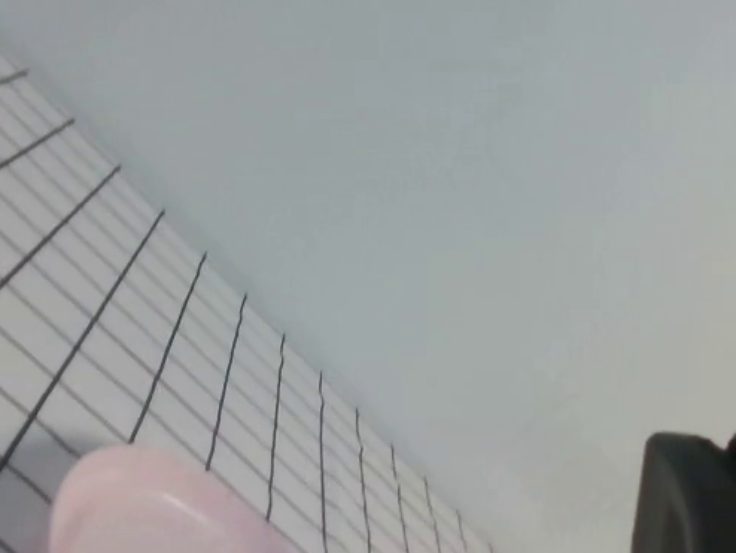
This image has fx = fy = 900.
Query: Depth to the surface at (519,257), please. A rough figure will do. Say it as you would aloud.
Result: seven hundred fifty-seven millimetres
Query: Need depth of the surface at (540,419) from the camera. A rough figure will do. Say it as you would aloud.
Result: seven hundred ninety-nine millimetres
Query: Depth reading at the surface at (625,358)? A rough figure will do. Say it as you would aloud.
Result: seven hundred eighty-one millimetres
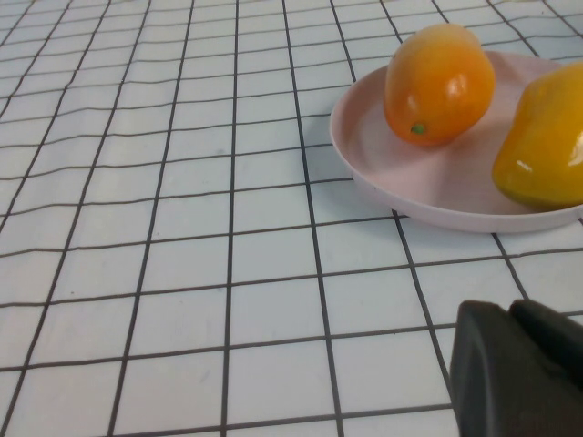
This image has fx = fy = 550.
Query: Depth to the surface at (394,381), please. A rough figure will do. Say it as you would aloud.
Result: two hundred forty-two millimetres
Query: Need depth of the surface at (413,115) from the camera. A rough figure will do. Say it as you would aloud.
Result: three hundred twenty-one millimetres
Query: Depth reading at the surface at (311,266)? A rough figure will do. Say it as you would aloud.
Result: two hundred ninety-eight millimetres
